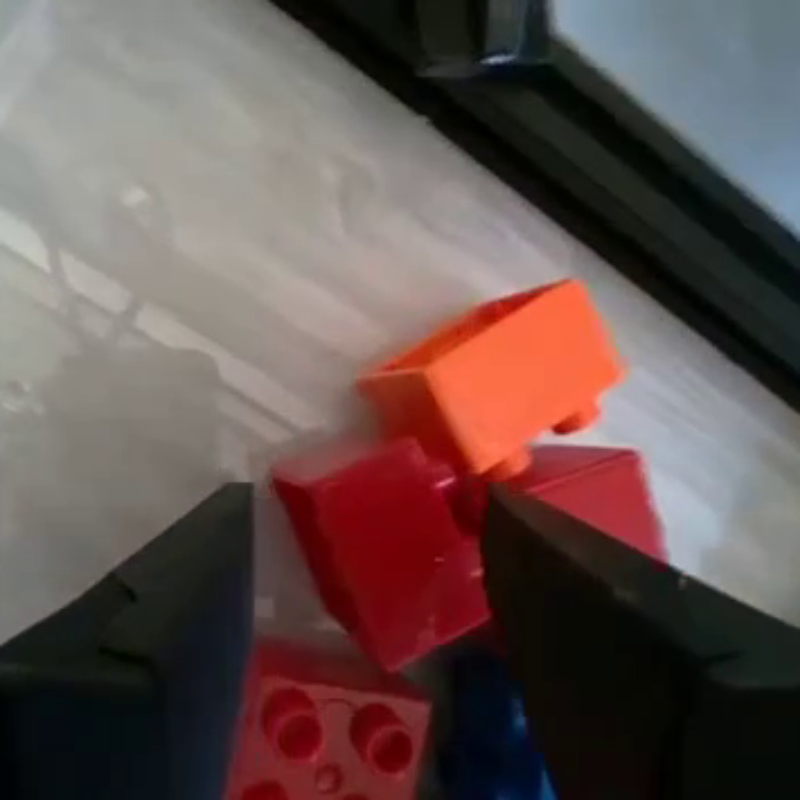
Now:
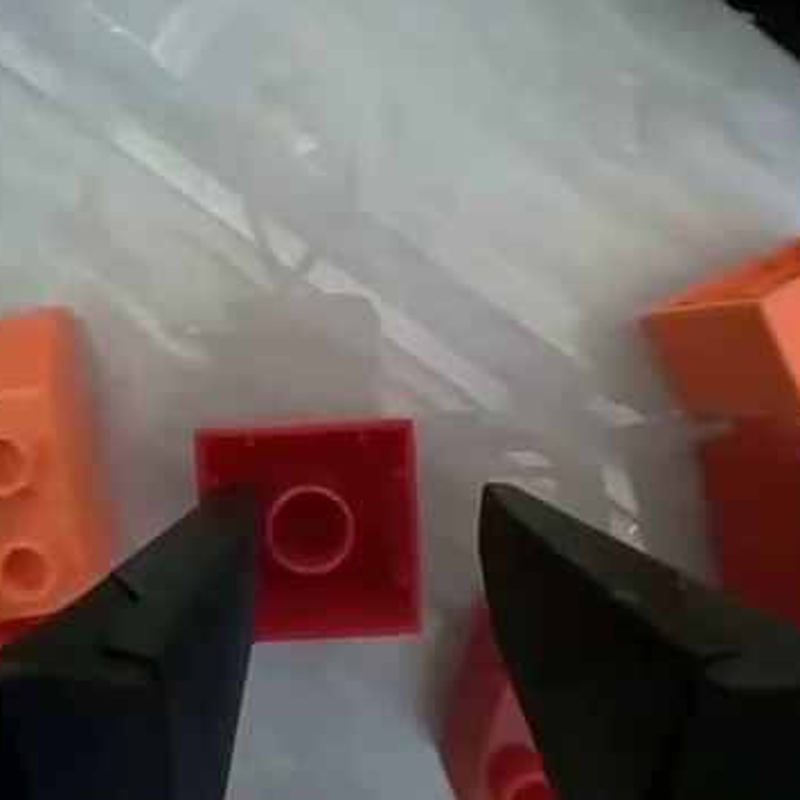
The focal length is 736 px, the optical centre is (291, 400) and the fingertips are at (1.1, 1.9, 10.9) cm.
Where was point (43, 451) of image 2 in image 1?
out of view
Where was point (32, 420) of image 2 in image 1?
out of view
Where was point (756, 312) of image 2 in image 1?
[423, 379]
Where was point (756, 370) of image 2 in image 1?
[435, 426]
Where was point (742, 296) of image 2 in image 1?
[424, 362]
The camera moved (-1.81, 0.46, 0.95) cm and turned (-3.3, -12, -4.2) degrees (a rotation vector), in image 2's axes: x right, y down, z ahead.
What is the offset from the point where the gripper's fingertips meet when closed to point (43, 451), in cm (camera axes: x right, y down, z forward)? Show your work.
In image 1: out of view, so can't triangulate
Depth ≈ 10.8 cm
Right of the camera = (x - centre x) × depth / focal length = (43 - 291) × 10.8 / 736 = -3.6 cm
Down from the camera = (y - centre y) × depth / focal length = (451 - 400) × 10.8 / 736 = 0.7 cm
Offset = (right, down, depth) - fingertips = (-3.6, 0.7, 10.8) - (1.1, 1.9, 10.9) = (-4.7, -1.2, -0.1) cm
Would the fingertips close on that exact spot? maybe
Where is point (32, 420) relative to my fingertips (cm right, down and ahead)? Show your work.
In image 1: out of view, so can't triangulate
Depth ≈ 10.9 cm
Right of the camera = (x - centre x) × depth / focal length = (32 - 291) × 10.9 / 736 = -3.8 cm
Down from the camera = (y - centre y) × depth / focal length = (420 - 400) × 10.9 / 736 = 0.3 cm
Offset = (right, down, depth) - fingertips = (-3.8, 0.3, 10.9) - (1.1, 1.9, 10.9) = (-4.9, -1.6, 0.0) cm
Would the fingertips close on that exact spot? maybe
